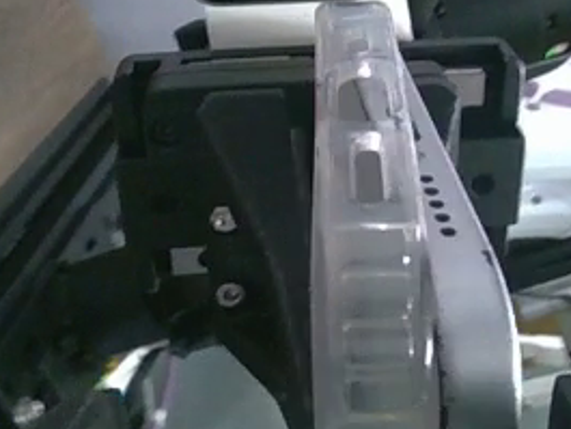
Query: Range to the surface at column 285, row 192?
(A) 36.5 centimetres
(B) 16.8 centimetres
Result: B
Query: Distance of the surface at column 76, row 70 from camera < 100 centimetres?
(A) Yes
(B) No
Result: A
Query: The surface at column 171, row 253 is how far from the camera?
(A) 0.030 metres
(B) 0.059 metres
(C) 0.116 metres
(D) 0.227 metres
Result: D
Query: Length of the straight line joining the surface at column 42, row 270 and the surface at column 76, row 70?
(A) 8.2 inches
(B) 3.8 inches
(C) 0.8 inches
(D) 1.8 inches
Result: A
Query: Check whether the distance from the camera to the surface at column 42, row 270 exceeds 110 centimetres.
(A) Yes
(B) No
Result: B
